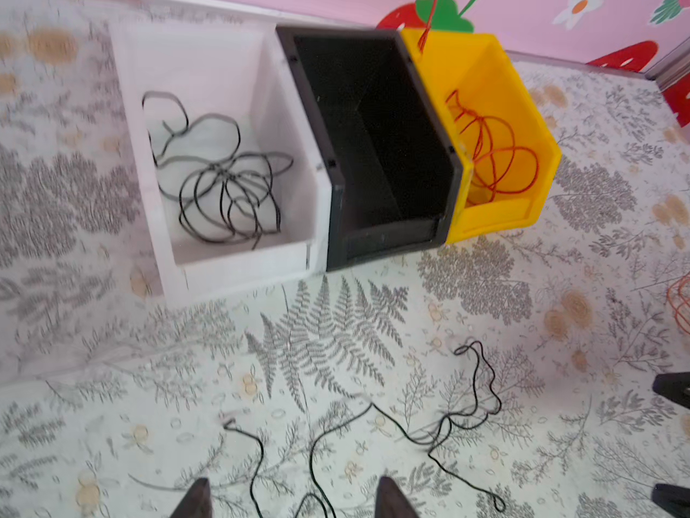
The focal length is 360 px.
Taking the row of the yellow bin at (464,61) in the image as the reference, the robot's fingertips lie below it.
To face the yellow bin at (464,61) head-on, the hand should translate 183 millimeters to the right and 114 millimeters up.
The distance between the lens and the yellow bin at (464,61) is 382 millimeters.
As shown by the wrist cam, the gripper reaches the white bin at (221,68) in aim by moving up.
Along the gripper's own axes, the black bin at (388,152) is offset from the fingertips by 96 millimeters to the right, 37 millimeters up and 315 millimeters forward.
